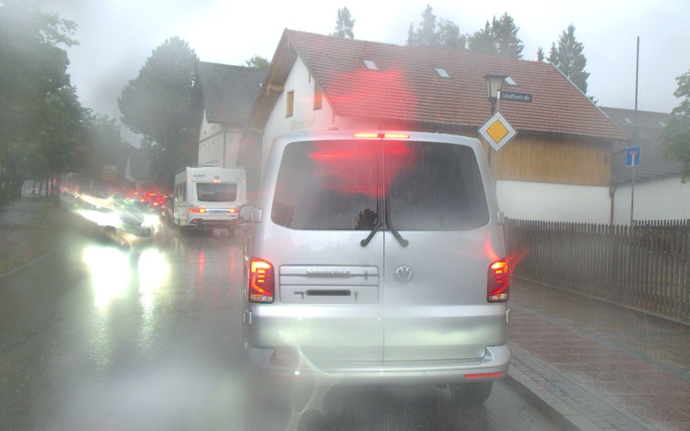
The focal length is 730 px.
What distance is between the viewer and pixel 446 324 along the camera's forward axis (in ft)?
15.4

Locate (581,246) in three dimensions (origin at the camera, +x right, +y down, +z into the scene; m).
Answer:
(3.59, 0.45, 10.97)

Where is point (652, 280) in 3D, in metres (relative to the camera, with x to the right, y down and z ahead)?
(3.85, 0.78, 9.06)

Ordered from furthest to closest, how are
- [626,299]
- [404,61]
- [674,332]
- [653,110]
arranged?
[404,61]
[653,110]
[626,299]
[674,332]

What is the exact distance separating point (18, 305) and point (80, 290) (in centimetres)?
181

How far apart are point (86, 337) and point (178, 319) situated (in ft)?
4.44

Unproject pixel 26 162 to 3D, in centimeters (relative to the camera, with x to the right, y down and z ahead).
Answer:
(-3398, -536, 7766)

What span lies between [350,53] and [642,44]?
15861mm

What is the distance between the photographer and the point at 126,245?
23342mm

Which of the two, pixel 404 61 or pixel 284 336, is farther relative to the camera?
pixel 404 61

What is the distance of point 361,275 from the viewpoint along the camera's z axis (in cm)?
470

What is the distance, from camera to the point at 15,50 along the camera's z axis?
2717 centimetres

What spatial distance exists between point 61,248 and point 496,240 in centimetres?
1802

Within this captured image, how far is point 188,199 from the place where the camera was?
2736 cm

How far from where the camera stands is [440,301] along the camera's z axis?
4721mm

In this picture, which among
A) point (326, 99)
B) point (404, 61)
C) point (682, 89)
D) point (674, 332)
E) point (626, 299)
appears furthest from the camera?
point (404, 61)

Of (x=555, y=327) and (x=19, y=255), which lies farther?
(x=19, y=255)

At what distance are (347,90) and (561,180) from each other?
11.1 m

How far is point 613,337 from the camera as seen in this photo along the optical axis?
7.53m

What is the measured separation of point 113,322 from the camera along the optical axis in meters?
8.73

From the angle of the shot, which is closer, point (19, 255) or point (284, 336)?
point (284, 336)

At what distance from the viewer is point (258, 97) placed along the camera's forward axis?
131 feet

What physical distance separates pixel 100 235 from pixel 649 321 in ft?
60.6
